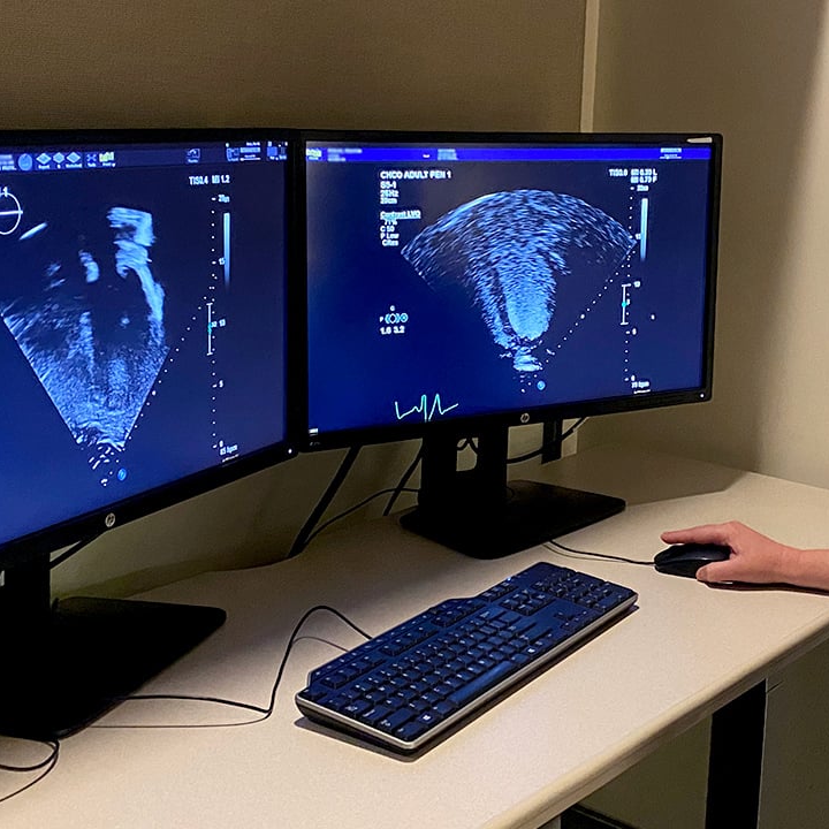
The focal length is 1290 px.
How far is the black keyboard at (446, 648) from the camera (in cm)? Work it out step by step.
Opposite edges: (327, 728), (610, 581)
Actual span: about 32.5 cm
Apparent span = sqrt((610 - 327)^2 + (728 - 581)^2) = 319 px
Distance from the camera = focal length * actual span / apparent span = 1290 * 32.5 / 319 = 131.4 cm
